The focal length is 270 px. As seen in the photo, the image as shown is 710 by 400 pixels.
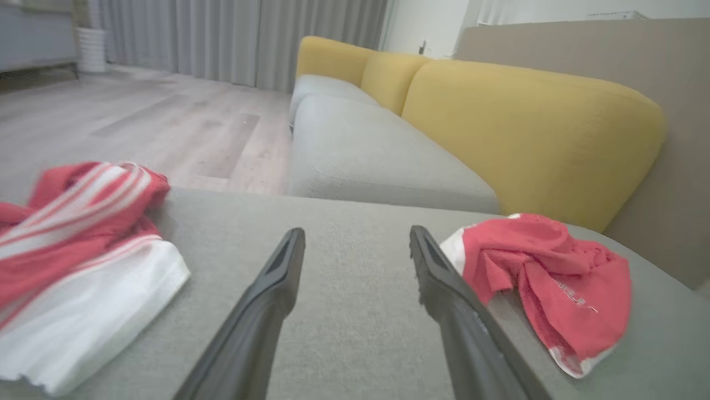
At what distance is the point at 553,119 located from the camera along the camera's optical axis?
0.683 m

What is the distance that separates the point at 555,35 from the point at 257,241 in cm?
137.5

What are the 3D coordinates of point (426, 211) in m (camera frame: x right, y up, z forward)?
(0.126, 0.000, 0.477)

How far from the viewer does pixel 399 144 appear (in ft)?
2.816

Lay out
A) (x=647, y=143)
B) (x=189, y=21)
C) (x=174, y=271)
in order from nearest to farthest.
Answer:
1. (x=174, y=271)
2. (x=647, y=143)
3. (x=189, y=21)

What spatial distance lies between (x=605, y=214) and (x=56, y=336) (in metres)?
1.066

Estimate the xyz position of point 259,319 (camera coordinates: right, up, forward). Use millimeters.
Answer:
(-24, -28, 69)

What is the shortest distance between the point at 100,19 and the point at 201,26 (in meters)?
1.002

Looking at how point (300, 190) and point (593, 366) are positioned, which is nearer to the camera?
point (593, 366)

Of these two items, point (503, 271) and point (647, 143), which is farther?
point (647, 143)

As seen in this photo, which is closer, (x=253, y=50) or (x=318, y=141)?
(x=318, y=141)

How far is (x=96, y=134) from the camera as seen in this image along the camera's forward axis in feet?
4.276

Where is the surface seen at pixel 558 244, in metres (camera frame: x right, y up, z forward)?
(0.275, -0.044, 0.359)

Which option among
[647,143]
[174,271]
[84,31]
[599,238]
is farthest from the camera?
[84,31]

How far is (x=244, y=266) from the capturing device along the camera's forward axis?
264mm

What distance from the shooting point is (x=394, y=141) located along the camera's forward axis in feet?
2.897

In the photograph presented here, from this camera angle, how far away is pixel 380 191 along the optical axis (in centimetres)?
64.9

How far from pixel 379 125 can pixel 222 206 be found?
822mm

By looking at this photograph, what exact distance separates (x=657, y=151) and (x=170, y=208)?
1080mm

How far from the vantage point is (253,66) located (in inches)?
127.63

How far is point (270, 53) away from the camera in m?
3.218

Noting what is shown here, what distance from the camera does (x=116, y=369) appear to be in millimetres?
167

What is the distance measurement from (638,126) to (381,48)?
3.173 meters
